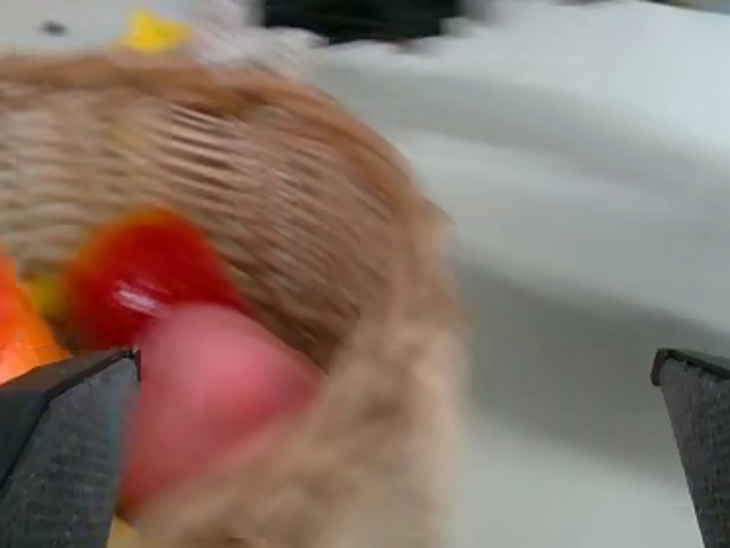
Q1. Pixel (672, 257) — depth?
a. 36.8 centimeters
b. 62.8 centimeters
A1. a. 36.8 centimeters

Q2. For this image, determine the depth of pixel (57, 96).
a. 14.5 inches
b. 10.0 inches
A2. b. 10.0 inches

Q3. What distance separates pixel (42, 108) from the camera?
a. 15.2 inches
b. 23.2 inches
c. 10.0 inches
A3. c. 10.0 inches

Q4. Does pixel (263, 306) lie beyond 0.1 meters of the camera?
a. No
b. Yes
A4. b. Yes

